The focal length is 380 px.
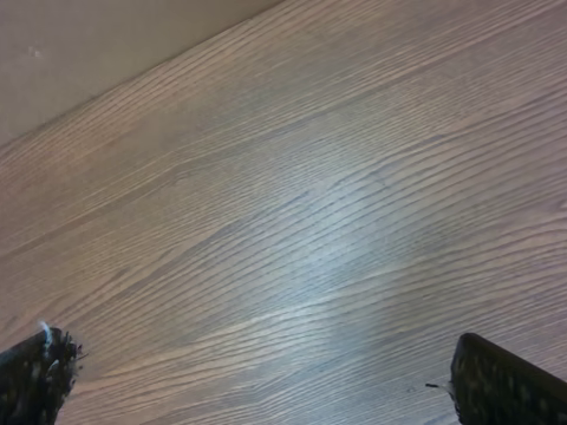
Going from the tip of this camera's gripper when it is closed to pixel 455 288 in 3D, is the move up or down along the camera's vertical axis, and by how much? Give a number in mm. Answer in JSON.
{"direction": "down", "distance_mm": 49}

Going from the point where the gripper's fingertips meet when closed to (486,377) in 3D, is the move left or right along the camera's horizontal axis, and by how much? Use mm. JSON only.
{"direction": "right", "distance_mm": 47}

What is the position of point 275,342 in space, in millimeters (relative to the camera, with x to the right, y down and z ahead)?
(-10, 155, 454)

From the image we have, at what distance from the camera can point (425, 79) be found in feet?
1.510

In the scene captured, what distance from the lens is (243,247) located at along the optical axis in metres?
0.476

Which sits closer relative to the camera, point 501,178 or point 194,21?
point 501,178

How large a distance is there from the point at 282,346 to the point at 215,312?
0.093 metres

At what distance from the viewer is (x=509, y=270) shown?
417 millimetres

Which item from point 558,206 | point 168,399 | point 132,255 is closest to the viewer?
point 558,206

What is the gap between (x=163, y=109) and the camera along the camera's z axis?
52.2 cm

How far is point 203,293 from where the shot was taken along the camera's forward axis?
1.569 ft

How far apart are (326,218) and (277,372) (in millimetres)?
190

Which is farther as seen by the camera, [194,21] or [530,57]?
[194,21]

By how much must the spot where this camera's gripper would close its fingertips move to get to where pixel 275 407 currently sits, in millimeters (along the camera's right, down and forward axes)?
(-5, 193, 350)

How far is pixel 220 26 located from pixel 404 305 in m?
0.424

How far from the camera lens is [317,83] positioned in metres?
0.485

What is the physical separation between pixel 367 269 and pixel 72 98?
1.535ft

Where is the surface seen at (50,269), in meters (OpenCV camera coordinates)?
(-0.329, 0.081, 0.525)

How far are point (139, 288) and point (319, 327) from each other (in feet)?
0.779

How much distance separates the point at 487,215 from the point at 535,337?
0.134 m

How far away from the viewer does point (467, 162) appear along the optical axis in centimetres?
44.0

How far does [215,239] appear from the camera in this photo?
48.5 cm

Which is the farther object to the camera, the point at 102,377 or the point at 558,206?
the point at 102,377

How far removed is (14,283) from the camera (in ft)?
1.751

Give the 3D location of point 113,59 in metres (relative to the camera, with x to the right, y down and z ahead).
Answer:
(-0.224, -0.202, 0.494)

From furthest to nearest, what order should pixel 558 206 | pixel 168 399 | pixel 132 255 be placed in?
1. pixel 132 255
2. pixel 168 399
3. pixel 558 206

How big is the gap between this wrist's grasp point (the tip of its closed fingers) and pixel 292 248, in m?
0.370
